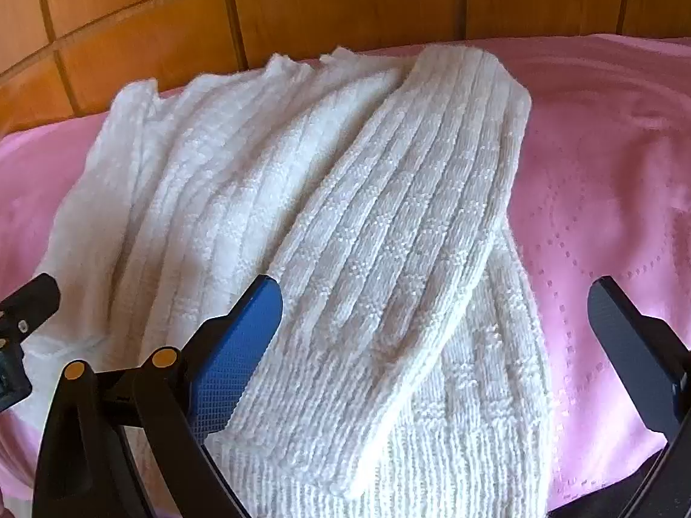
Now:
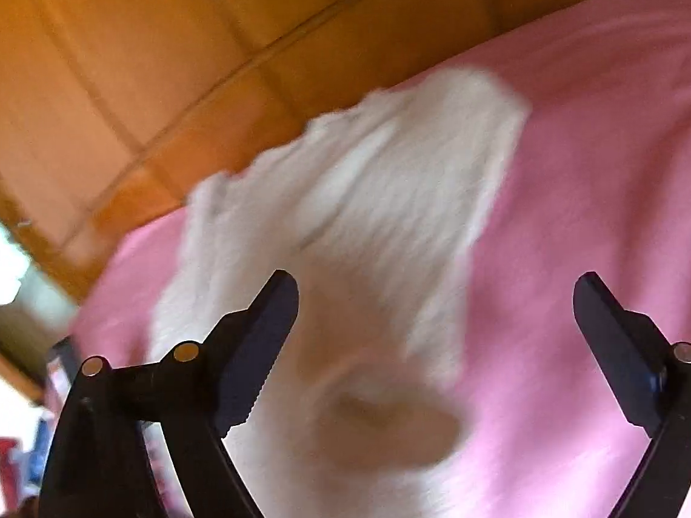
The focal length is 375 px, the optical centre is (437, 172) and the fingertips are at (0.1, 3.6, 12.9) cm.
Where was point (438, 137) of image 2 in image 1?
[462, 93]
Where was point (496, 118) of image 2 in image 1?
[515, 92]
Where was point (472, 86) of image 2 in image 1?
[491, 63]
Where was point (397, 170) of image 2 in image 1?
[415, 111]
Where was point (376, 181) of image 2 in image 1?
[390, 117]
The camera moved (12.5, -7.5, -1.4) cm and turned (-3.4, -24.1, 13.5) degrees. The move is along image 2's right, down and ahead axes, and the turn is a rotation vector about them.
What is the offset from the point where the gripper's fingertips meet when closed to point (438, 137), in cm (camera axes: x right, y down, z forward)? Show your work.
Match in image 1: (462, 93)
Lens distortion: small
With the camera's turn undone = (462, 93) rotated by (3.4, 24.1, -13.5) degrees = (610, 34)
Disparity in x = 610 − 438 = 172 px
Pixels from centre = 610 − 437 = 173 px
Depth = (focal length × move right − pixels from centre × move ahead) ÷ disparity = (375 × 12.5 − 173 × (-1.4)) ÷ 172 = (4687.5 − (-242.2)) ÷ 172 = 4929.7 ÷ 172 = 28.7 cm
Right of the camera = (x − centre x) × depth ÷ focal length = (438 − 437) × 28.7 ÷ 375 = 0.1 cm
Down from the camera = (y − centre y) × depth ÷ focal length = (137 − 172) × 28.7 ÷ 375 = -2.7 cm
Offset = (right, down, depth) − fingertips = (0.1, -2.7, 28.7) − (0.1, 3.6, 12.9) = (0.0, -6.3, 15.8) cm
If I closed now, would that point be between the fingertips? no
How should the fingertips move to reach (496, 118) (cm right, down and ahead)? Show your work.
Match in image 1: (515, 92)
Lens distortion: small
With the camera's turn undone = (515, 92) rotated by (3.4, 24.1, -13.5) degrees = (678, 9)
Disparity in x = 678 − 496 = 182 px
Pixels from centre = 678 − 437 = 241 px
Depth = (focal length × move right − pixels from centre × move ahead) ÷ disparity = (375 × 12.5 − 241 × (-1.4)) ÷ 182 = (4687.5 − (-337.4)) ÷ 182 = 5024.9 ÷ 182 = 27.6 cm
Right of the camera = (x − centre x) × depth ÷ focal length = (496 − 437) × 27.6 ÷ 375 = 4.3 cm
Down from the camera = (y − centre y) × depth ÷ focal length = (118 − 172) × 27.6 ÷ 375 = -4.0 cm
Offset = (right, down, depth) − fingertips = (4.3, -4.0, 27.6) − (0.1, 3.6, 12.9) = (4.2, -7.6, 14.7) cm
If I closed now, would that point be between the fingertips? no
